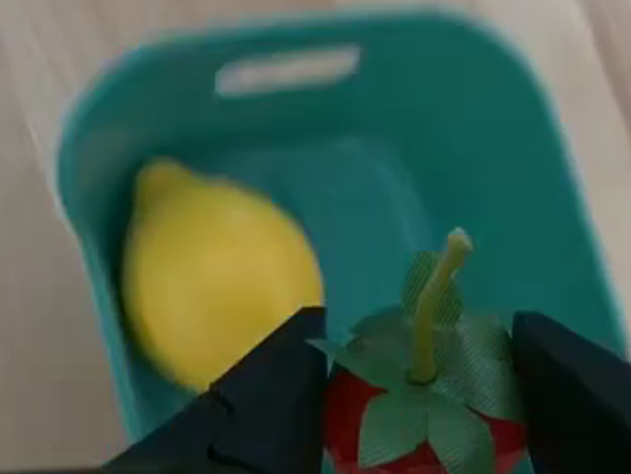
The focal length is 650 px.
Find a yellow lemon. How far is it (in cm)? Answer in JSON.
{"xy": [222, 278], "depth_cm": 12.7}
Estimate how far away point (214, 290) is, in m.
0.126
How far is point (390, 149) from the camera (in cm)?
17.8
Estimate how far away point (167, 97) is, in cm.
13.0
